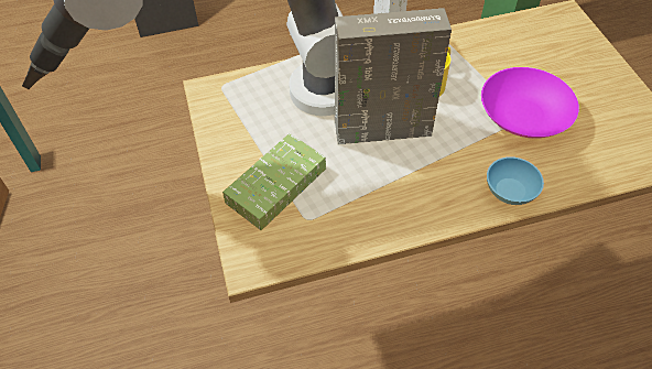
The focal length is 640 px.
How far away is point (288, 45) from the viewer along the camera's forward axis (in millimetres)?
2823

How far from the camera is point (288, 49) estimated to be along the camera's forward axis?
281.0 centimetres

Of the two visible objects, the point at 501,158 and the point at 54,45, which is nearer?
the point at 54,45

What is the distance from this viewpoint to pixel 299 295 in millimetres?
2117

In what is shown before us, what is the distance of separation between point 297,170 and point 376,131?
0.598 feet

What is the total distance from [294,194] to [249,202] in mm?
90

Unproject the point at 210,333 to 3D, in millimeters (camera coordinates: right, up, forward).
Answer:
(-364, -469, 2043)

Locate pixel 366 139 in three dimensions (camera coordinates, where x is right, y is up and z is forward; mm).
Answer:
(80, 90, 1281)

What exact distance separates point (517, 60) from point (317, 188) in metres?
0.56

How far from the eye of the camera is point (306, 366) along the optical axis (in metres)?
1.98

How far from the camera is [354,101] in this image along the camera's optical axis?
1.19 m

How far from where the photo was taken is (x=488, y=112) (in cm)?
127.2

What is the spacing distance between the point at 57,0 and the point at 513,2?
1.95 meters

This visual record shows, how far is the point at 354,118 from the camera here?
122.6 centimetres

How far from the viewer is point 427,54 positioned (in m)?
1.11

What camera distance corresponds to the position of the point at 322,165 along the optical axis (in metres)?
1.23

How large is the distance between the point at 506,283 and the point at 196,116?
4.157ft

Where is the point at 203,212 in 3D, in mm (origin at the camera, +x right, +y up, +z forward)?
(-443, -99, 2311)

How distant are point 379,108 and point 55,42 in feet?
1.89
